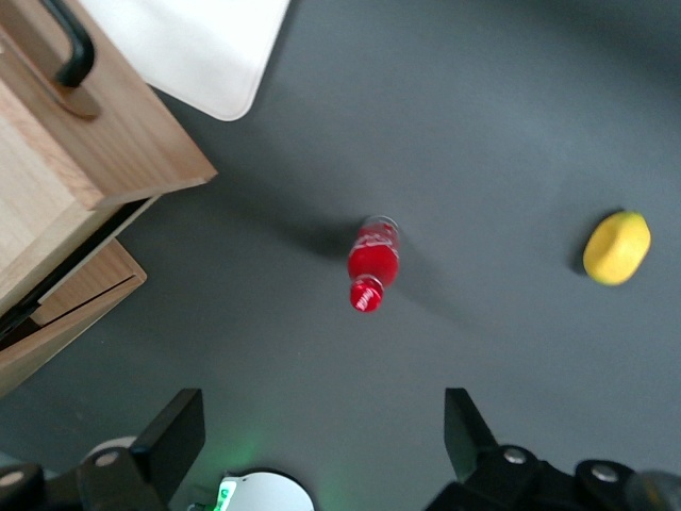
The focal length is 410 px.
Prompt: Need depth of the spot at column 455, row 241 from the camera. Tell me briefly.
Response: From the lens, the spot at column 455, row 241 is about 20.4 in away.

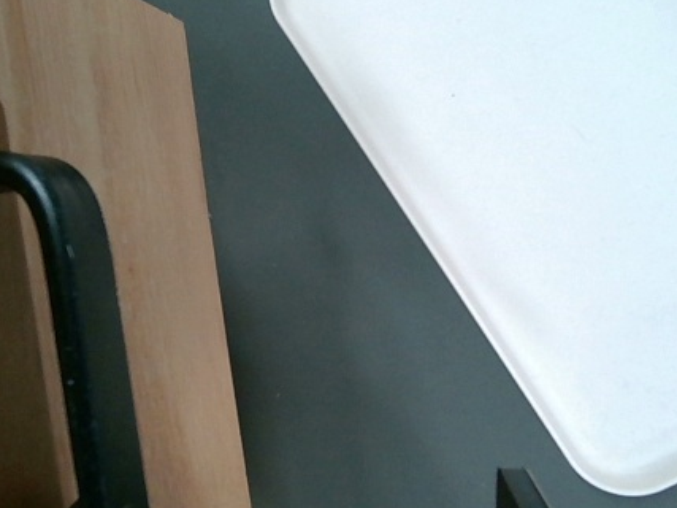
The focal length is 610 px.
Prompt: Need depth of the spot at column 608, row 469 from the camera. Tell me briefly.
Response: From the lens, the spot at column 608, row 469 is about 13.4 in away.

